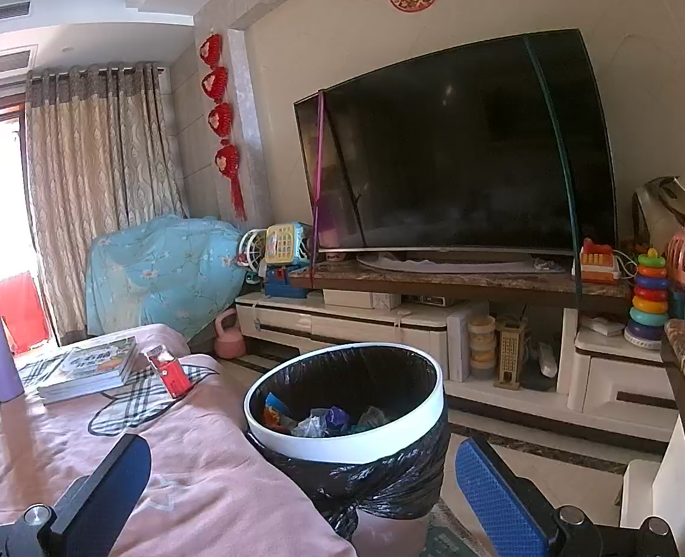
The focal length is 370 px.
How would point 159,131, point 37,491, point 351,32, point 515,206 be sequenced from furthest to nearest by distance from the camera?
point 159,131, point 351,32, point 515,206, point 37,491

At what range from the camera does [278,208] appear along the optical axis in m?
1.98

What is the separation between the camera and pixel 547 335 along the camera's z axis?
1163 mm

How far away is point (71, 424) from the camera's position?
1.168 feet

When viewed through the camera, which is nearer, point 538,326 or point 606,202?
point 606,202

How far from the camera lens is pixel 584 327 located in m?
0.92

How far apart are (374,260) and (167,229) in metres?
1.28

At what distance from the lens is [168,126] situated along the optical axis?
8.020 ft

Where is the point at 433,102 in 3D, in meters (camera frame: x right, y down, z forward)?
(0.324, -0.613, 1.151)

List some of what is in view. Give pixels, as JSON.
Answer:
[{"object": "bin", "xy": [347, 399]}]

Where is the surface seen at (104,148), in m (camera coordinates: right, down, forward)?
(-1.601, -0.982, 2.081)

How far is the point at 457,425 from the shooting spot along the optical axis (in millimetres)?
1048

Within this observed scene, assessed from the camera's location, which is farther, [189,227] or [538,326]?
[189,227]

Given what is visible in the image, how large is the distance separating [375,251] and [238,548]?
4.478ft

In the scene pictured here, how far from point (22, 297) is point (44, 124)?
1.74m

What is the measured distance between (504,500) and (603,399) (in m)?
1.03

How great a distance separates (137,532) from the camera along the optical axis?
19.1cm

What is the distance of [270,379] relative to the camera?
0.40 m
